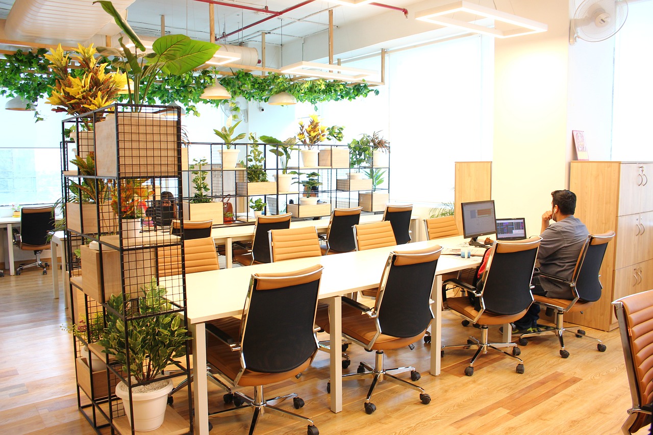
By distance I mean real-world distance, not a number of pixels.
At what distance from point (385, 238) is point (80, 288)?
2.75 meters

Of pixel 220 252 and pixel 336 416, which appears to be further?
pixel 220 252

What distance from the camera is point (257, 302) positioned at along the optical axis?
2586 millimetres

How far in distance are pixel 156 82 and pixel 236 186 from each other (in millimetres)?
1907

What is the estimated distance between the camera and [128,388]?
2572 millimetres

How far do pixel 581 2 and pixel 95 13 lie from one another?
441 centimetres

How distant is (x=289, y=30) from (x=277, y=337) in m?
7.88

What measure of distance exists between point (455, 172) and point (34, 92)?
5089mm

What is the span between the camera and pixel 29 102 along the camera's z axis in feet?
21.2

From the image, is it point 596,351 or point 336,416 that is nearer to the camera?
point 336,416

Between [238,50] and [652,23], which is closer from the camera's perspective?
[652,23]

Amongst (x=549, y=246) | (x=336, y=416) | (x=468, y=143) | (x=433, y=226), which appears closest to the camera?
(x=336, y=416)

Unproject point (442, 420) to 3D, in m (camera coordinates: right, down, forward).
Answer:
(0.70, 1.24, 3.17)

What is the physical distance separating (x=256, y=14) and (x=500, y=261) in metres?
6.42

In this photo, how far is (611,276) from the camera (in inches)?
189

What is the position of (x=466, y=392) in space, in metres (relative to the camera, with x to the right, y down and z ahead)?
(0.95, 1.19, 3.56)

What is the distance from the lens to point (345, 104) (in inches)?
394

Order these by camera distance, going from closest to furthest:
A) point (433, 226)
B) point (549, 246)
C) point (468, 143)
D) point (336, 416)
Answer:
1. point (336, 416)
2. point (549, 246)
3. point (433, 226)
4. point (468, 143)

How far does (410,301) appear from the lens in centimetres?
323

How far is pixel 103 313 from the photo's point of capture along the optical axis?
3014 mm

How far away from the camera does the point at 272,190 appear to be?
21.7ft

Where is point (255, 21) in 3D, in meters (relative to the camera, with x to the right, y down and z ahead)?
(-1.21, -3.33, 8.88)

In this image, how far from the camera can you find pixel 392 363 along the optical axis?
404 centimetres
